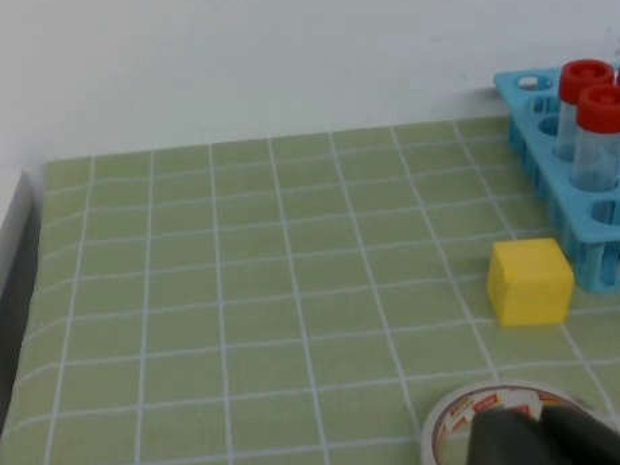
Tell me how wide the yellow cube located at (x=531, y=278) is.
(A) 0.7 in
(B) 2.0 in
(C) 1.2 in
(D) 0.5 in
(B)
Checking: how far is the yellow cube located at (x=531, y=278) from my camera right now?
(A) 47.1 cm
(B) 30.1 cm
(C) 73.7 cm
(A)
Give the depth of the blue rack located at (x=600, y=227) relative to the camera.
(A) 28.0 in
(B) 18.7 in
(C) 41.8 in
(B)
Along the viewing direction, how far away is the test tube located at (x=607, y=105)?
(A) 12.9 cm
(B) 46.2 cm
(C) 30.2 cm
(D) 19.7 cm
(B)
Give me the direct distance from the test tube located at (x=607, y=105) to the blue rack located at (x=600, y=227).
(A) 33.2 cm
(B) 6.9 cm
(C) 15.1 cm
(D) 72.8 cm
(B)
